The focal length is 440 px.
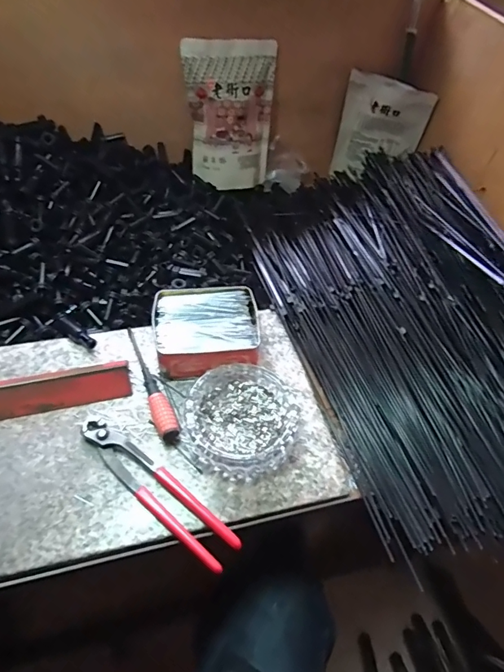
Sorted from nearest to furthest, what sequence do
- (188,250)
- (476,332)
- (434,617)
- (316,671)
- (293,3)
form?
(316,671), (476,332), (188,250), (293,3), (434,617)

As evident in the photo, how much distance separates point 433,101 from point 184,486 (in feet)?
2.29

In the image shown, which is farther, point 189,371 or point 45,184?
point 45,184

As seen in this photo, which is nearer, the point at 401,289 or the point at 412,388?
the point at 412,388

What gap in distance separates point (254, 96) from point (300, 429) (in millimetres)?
530

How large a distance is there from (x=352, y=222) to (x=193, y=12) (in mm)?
386

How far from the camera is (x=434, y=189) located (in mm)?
660

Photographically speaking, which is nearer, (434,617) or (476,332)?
(476,332)

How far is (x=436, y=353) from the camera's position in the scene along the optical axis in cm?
54.2

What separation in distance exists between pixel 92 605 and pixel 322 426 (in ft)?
2.32

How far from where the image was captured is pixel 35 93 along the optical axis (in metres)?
0.64

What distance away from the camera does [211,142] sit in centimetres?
71.2

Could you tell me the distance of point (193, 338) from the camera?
20.58 inches

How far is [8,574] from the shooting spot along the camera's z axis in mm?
387

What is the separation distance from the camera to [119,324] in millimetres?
572

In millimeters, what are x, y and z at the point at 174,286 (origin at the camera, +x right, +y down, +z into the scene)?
(-98, -62, 552)

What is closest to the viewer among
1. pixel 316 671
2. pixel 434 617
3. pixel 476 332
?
pixel 316 671

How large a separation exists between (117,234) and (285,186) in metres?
0.34

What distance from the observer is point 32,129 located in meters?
0.64

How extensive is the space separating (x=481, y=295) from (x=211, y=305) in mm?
350

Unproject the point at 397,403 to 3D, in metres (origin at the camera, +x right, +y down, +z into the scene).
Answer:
(0.172, 0.081, 0.517)

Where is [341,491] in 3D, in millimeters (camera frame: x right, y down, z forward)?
(93, 161, 453)

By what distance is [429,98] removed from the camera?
2.331ft
